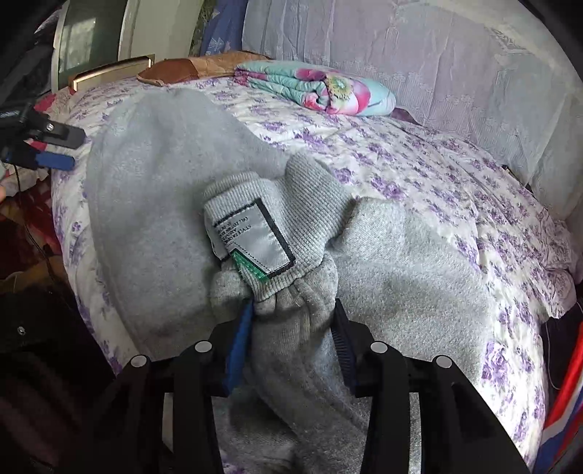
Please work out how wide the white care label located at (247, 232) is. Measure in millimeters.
30 millimeters
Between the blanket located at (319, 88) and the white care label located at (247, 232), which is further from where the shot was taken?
the blanket
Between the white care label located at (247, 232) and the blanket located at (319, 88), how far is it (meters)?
0.528 meters
